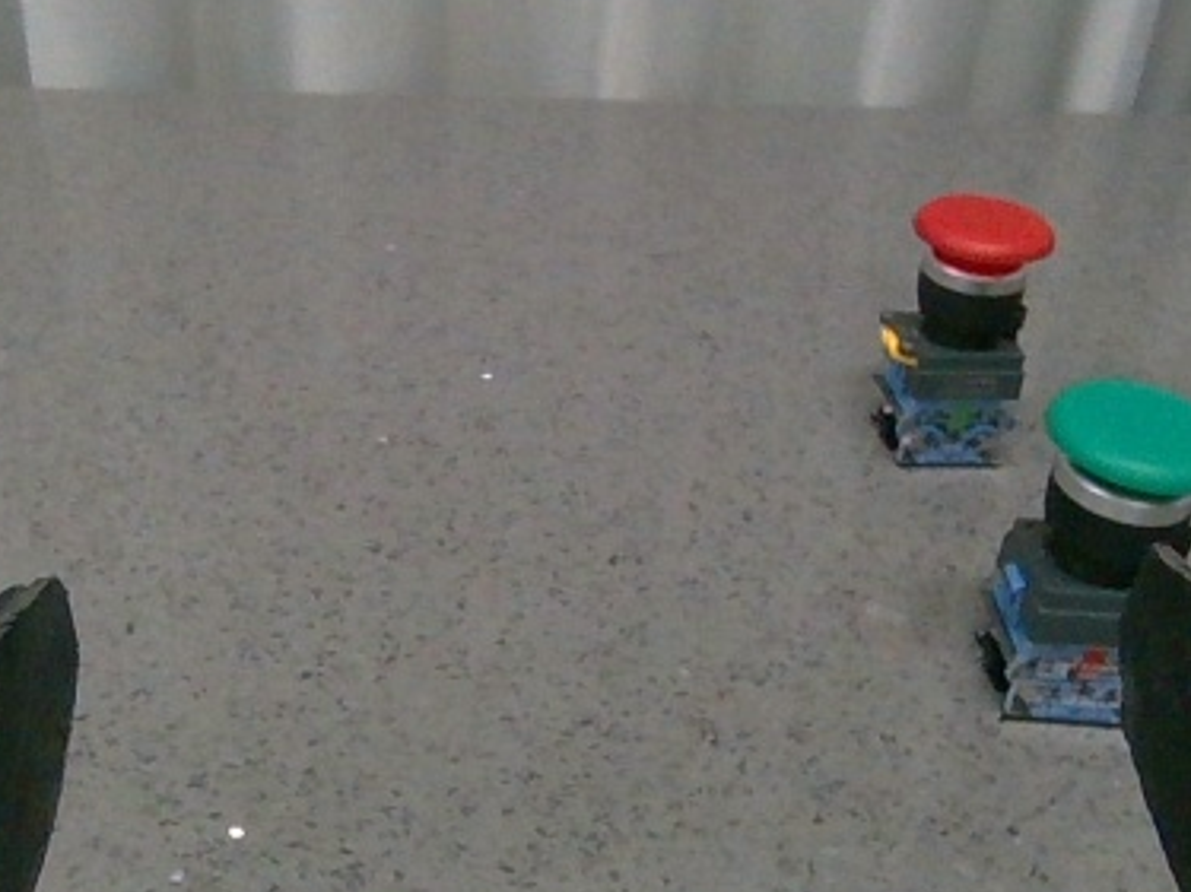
(1) Would it be wrong to say the green-capped button at 1135,436 is in the left half of the picture?
A. yes B. no
Solution: A.
(2) With pixel x increasing to the right, is the image centre's x minus the green-capped button at 1135,436's x-coordinate negative or positive?
A. positive B. negative
Solution: B.
(3) Splitting the image down the middle and listing items per half, on which half's list, left or right, does the red-capped button at 986,236 not appear?
A. left B. right
Solution: A.
